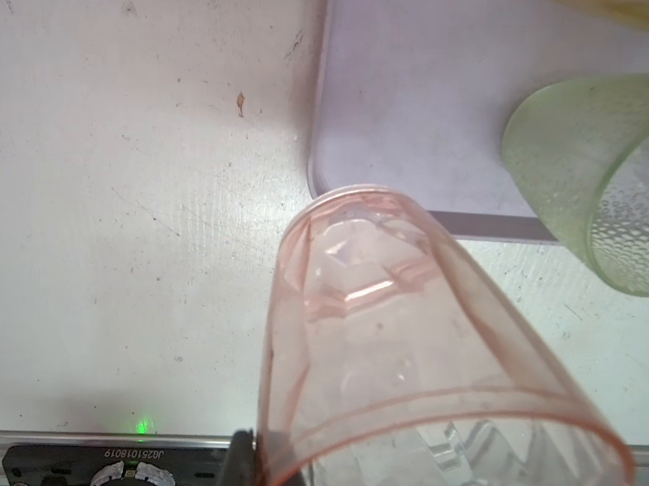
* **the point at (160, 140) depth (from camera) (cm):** 19.5
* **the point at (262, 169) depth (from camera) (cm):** 21.1
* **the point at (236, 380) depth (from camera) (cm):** 28.0
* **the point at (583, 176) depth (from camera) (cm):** 15.9
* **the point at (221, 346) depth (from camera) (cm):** 26.3
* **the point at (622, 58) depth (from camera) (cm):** 21.3
